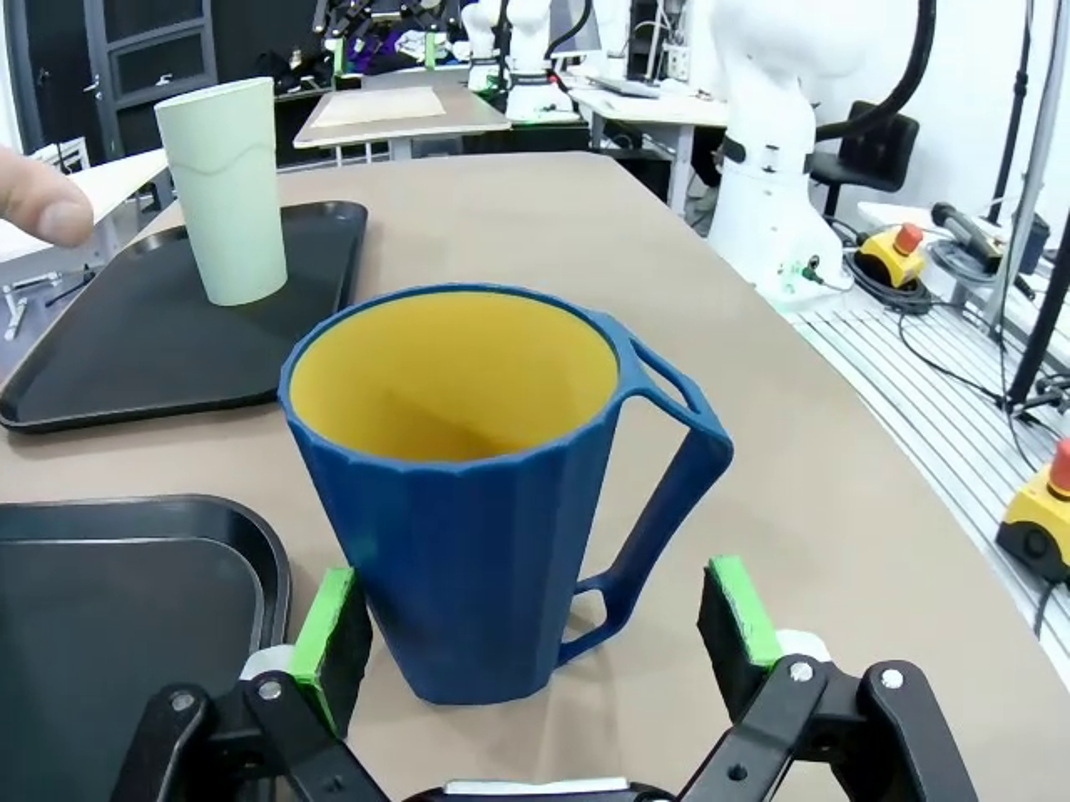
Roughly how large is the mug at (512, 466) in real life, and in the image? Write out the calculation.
True size ≈ 9.3 cm
Endpoints: (341, 546), (693, 383)
Size in the image = √((693 − 341)² + (546 − 383)²) = 388 px
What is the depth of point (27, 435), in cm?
27.9
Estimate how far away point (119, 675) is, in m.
0.17
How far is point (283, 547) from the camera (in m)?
0.21
